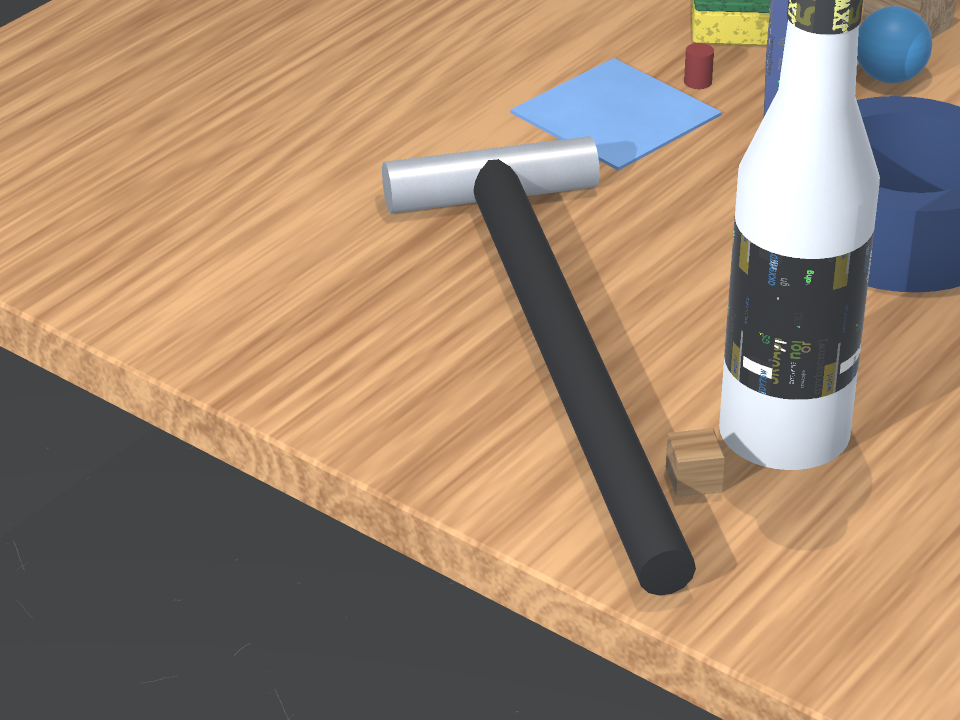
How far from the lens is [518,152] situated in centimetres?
126.7

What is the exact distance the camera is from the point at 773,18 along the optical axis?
1281mm

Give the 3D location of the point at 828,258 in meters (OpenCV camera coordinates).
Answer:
(0.147, -0.043, 1.033)

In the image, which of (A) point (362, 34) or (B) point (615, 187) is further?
(A) point (362, 34)

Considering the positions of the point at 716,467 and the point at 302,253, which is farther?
the point at 302,253

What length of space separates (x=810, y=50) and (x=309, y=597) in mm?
1195

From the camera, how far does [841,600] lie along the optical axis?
40.64 inches

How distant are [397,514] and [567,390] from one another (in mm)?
99

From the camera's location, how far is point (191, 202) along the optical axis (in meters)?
1.277

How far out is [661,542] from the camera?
1.023m

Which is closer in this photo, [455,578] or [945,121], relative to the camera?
[455,578]

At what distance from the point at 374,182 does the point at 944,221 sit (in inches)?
11.85

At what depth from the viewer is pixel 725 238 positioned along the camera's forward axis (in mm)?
1251

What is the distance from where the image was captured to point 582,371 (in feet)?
3.668

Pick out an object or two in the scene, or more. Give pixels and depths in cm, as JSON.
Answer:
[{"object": "ball", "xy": [893, 44], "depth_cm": 134.6}, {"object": "hammer", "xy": [558, 326], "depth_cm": 114.7}]

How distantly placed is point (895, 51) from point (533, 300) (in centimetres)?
30.4

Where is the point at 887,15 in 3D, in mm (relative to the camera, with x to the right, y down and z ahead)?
(225, -190, 1352)

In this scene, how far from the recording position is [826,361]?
3.502ft
